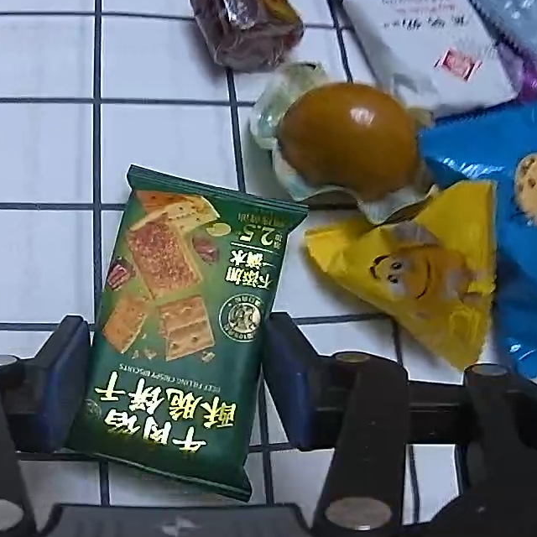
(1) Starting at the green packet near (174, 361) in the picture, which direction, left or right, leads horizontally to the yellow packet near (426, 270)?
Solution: Right
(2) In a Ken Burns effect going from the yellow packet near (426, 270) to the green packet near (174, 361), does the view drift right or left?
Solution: Left
